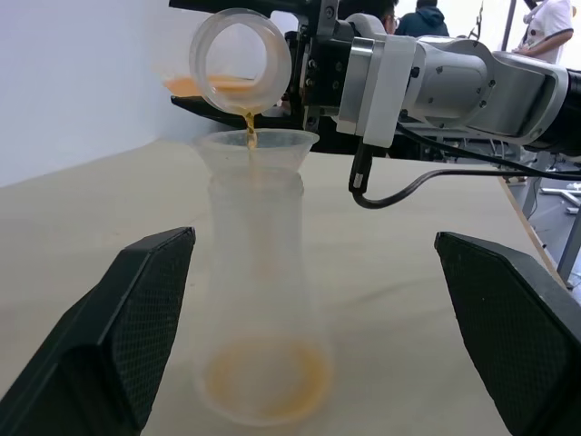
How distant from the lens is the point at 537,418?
0.202 ft

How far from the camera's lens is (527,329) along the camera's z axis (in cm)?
6.3

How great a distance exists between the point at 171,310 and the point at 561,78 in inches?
10.79

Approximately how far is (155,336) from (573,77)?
297 mm

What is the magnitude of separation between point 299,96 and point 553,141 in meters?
0.191

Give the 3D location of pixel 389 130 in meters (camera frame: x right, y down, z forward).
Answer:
(0.053, -0.048, 0.191)

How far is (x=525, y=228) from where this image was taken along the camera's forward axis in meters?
0.488

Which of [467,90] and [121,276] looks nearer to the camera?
[121,276]

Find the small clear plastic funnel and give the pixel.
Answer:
(256, 150)

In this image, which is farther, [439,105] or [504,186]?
[504,186]

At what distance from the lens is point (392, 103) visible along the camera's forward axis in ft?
0.601

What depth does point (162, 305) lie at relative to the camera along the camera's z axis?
2.96 inches

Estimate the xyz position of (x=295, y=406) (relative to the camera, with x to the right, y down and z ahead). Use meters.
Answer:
(0.003, 0.113, 0.213)

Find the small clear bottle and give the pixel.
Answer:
(258, 299)

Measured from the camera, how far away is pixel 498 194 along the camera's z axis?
0.593 meters

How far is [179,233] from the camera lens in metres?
0.091

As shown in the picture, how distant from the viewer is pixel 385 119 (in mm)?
187

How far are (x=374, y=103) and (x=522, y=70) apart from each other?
121 mm
